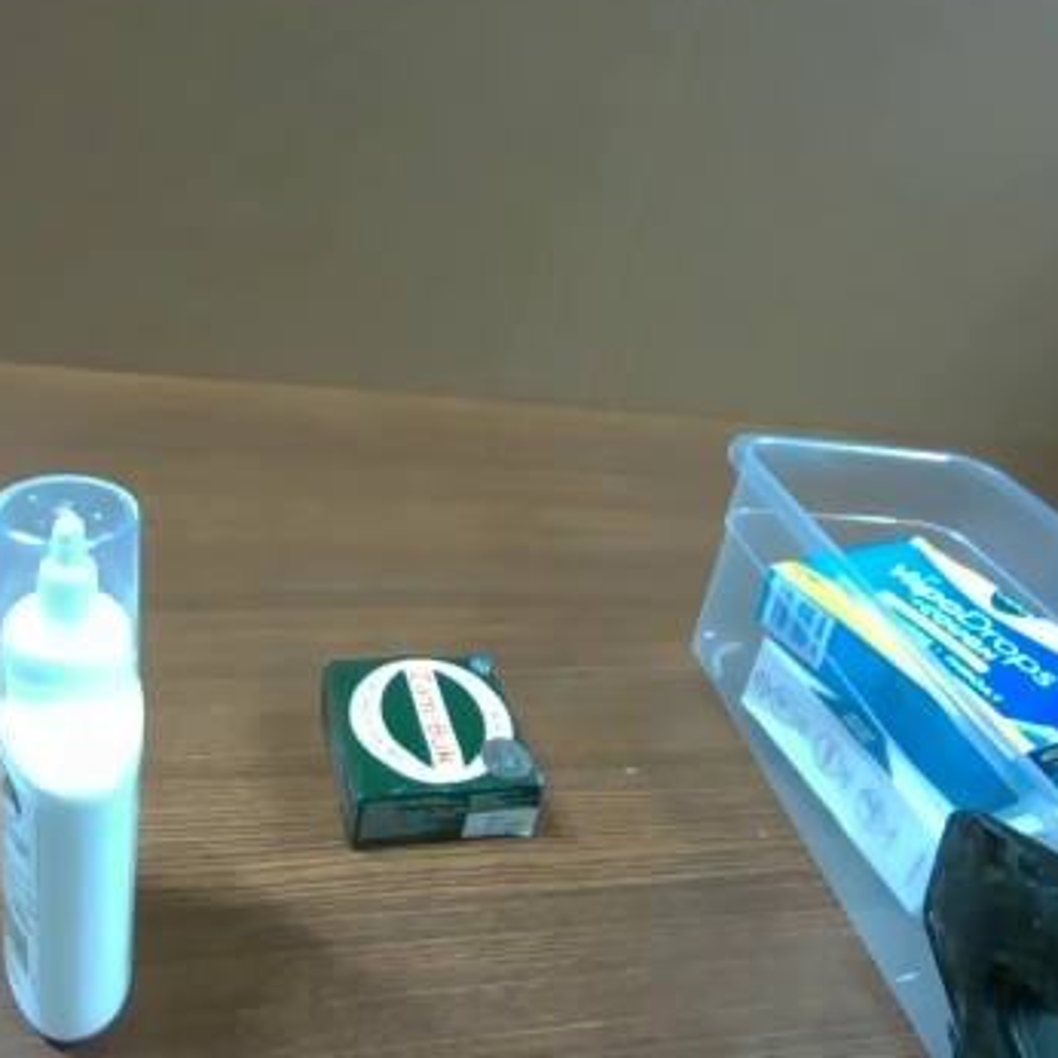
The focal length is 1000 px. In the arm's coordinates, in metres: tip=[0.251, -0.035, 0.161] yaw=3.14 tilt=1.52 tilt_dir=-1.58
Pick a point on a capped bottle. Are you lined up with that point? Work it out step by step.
Capped bottle: pixel (65, 769)
Going straight down, the gripper lands: below the picture
Gap right in the picture ≈ -0.071 m
Gap up in the picture ≈ 0.083 m
Picture right, in the arm's axes = (cos(yaw), sin(yaw)) = (cos(3.14), sin(3.14)) = (-1.000, 0.002)
Picture up, in the arm's axes = (-sin(yaw), cos(yaw)) = (-0.002, -1.000)
Move = gap right × picture right + gap up × picture up = -0.071 × (-1.000, 0.002) + 0.083 × (-0.002, -1.000) = (0.071, -0.083) m
New position = tip + move = (0.251, -0.035) + (0.071, -0.083) = (0.322, -0.118) m
Length of the move = √(0.071² + (-0.083)²) = 0.109 m
Lined up (within 0.02 m)? 0.109 ≥ 0.02, so no
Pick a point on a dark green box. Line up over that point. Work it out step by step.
Dark green box: pixel (432, 750)
Going straight down, the gripper lands: below the picture
Gap right in the picture ≈ 0.008 m
Gap up in the picture ≈ 0.178 m
Picture right, in the arm's axes = (cos(yaw), sin(yaw)) = (cos(3.14), sin(3.14)) = (-1.000, 0.002)
Picture up, in the arm's axes = (-sin(yaw), cos(yaw)) = (-0.002, -1.000)
Move = gap right × picture right + gap up × picture up = 0.008 × (-1.000, 0.002) + 0.178 × (-0.002, -1.000) = (-0.008, -0.178) m
New position = tip + move = (0.251, -0.035) + (-0.008, -0.178) = (0.243, -0.213) m
Length of the move = √((-0.008)² + (-0.178)²) = 0.178 m
Lined up already (within 0.02 m)? 0.178 ≥ 0.02, so no
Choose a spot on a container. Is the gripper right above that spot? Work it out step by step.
Container: pixel (821, 759)
Going straight down, the gripper lands: below the picture
Gap right in the picture ≈ 0.142 m
Gap up in the picture ≈ 0.192 m
Picture right, in the arm's axes = (cos(yaw), sin(yaw)) = (cos(3.14), sin(3.14)) = (-1.000, 0.002)
Picture up, in the arm's axes = (-sin(yaw), cos(yaw)) = (-0.002, -1.000)
Move = gap right × picture right + gap up × picture up = 0.142 × (-1.000, 0.002) + 0.192 × (-0.002, -1.000) = (-0.142, -0.192) m
New position = tip + move = (0.251, -0.035) + (-0.142, -0.192) = (0.109, -0.227) m
Length of the move = √((-0.142)² + (-0.192)²) = 0.239 m
Lined up (within 0.02 m)? 0.239 ≥ 0.02, so no
